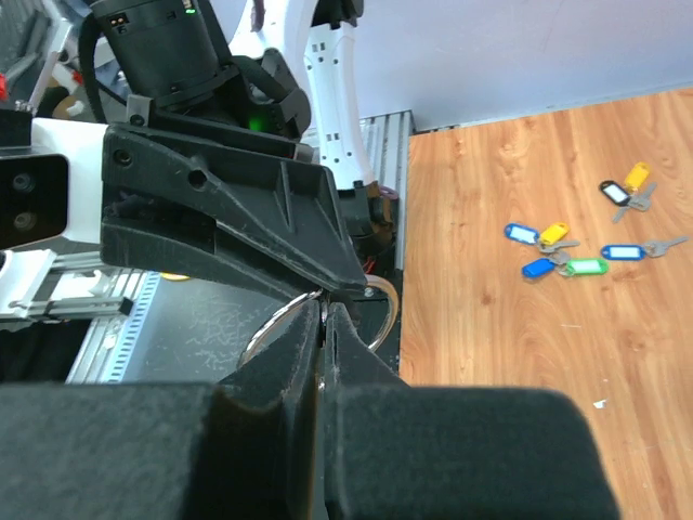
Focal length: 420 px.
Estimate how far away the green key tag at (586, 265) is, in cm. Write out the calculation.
Real span: about 5.2 cm
Edges: (564, 267), (607, 265)
Apparent span = sqrt((607 - 564)^2 + (267 - 265)^2) = 43 px
Distance = focal length * real span / apparent span = 420 * 5.2 / 43 = 50.8 cm
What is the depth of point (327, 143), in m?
0.526
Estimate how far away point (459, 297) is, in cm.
58.2
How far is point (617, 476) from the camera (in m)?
0.420
